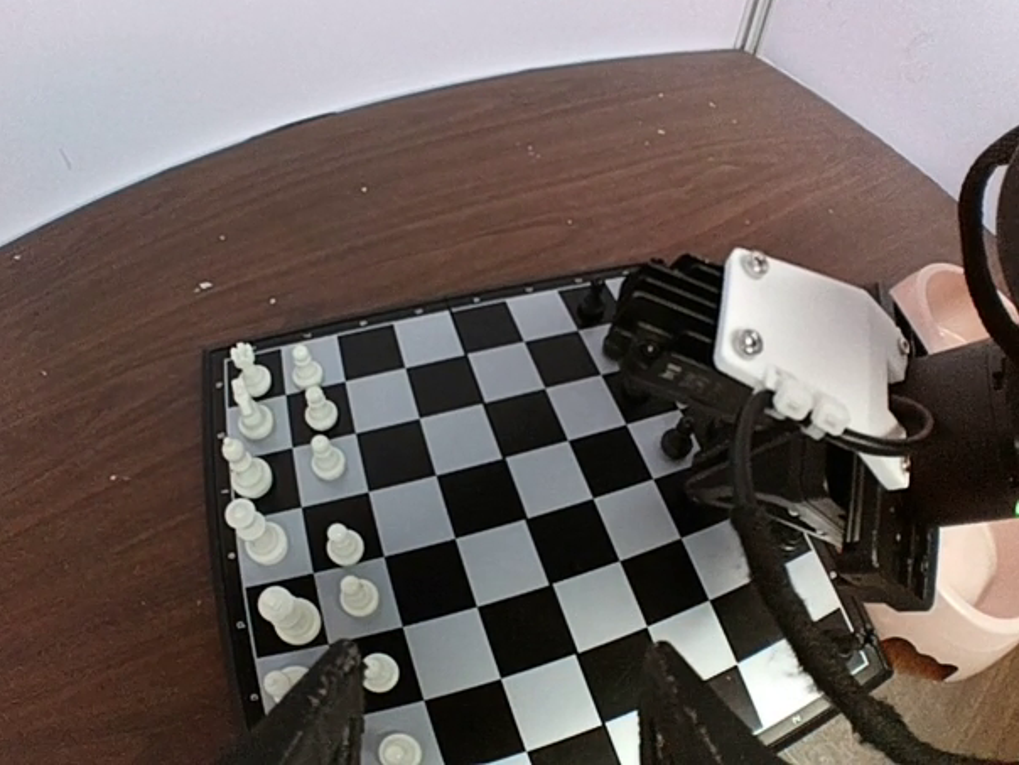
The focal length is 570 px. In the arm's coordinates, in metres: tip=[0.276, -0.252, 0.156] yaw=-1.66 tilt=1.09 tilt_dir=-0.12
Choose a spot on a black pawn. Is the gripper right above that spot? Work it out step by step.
Black pawn: pixel (593, 308)
Going straight down, the gripper lands at: (482, 715)
Gap right in the image ≈ 0.056 m
Gap up in the image ≈ 0.208 m
Image right, in the arm's axes = (cos(yaw), sin(yaw)) = (cos(-1.66), sin(-1.66)) = (-0.089, -0.996)
Image up, in the arm's axes = (-sin(yaw), cos(yaw)) = (0.996, -0.089)
Move = gap right × image right + gap up × image up = 0.056 × (-0.089, -0.996) + 0.208 × (0.996, -0.089) = (0.202, -0.074) m
Goal = tip + move = (0.276, -0.252) + (0.202, -0.074) = (0.478, -0.326) m
Length of the move = √(0.202² + (-0.074)²) = 0.215 m
Lined up (within 0.02 m)? 0.215 ≥ 0.02, so no
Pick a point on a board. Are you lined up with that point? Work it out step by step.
Board: pixel (540, 546)
Going straight down, the gripper lands at: (482, 715)
Gap right in the image ≈ 0.023 m
Gap up in the image ≈ 0.072 m
Image right, in the arm's axes = (cos(yaw), sin(yaw)) = (cos(-1.66), sin(-1.66)) = (-0.089, -0.996)
Image up, in the arm's axes = (-sin(yaw), cos(yaw)) = (0.996, -0.089)
Move = gap right × image right + gap up × image up = 0.023 × (-0.089, -0.996) + 0.072 × (0.996, -0.089) = (0.070, -0.029) m
Goal = tip + move = (0.276, -0.252) + (0.070, -0.029) = (0.346, -0.281) m
Length of the move = √(0.070² + (-0.029)²) = 0.076 m
Lined up (within 0.02 m)? 0.076 ≥ 0.02, so no
